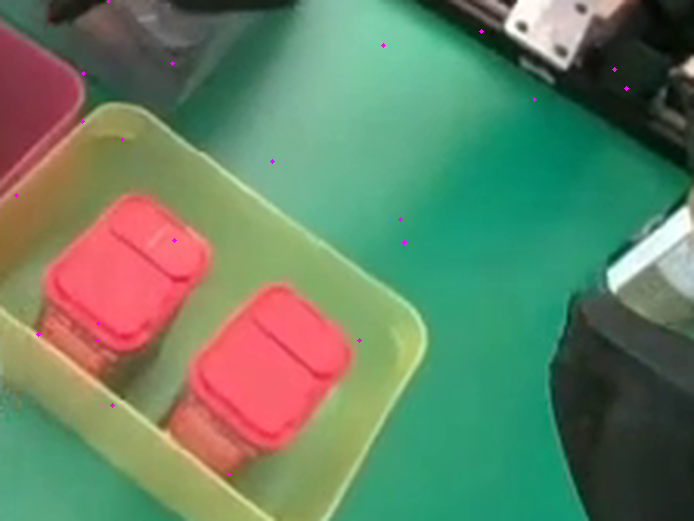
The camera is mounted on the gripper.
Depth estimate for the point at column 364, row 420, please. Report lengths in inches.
18.1 inches
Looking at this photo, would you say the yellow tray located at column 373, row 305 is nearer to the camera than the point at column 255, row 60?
yes
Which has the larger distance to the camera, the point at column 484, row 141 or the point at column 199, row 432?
the point at column 484, row 141
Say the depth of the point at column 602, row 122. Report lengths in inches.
27.6 inches
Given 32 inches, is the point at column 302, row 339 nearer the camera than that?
yes
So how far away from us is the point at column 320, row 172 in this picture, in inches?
22.8 inches
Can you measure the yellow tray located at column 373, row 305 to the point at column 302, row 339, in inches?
2.7 inches
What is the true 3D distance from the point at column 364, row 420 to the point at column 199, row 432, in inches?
3.4 inches
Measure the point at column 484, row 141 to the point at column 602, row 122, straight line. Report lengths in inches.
4.0 inches
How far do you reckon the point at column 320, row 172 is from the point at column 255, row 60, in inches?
3.3 inches
